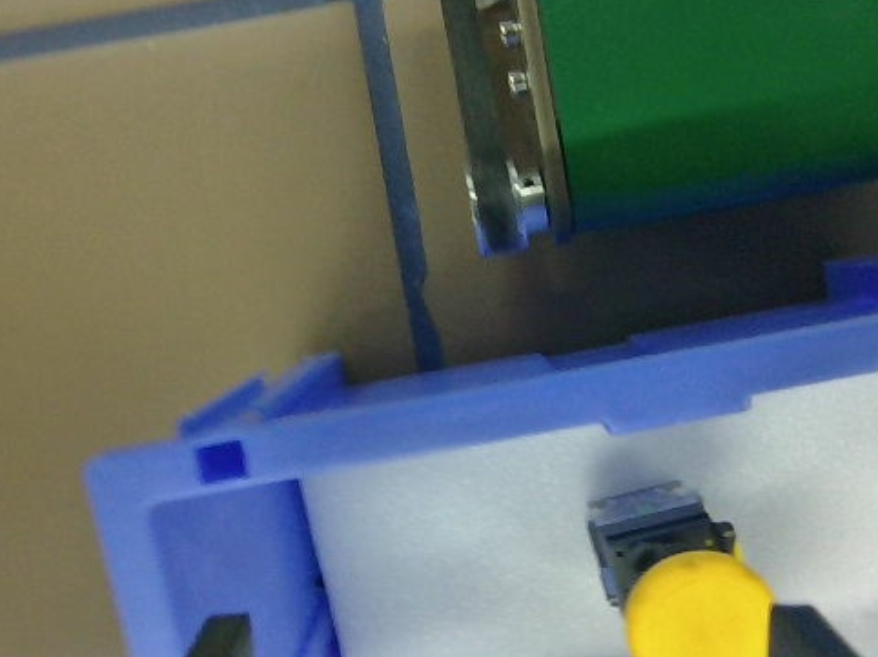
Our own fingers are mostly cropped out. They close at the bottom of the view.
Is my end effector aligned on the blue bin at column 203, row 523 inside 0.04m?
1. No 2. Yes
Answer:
1
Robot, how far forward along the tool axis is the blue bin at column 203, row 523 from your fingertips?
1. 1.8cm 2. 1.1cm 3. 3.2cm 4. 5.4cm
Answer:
4
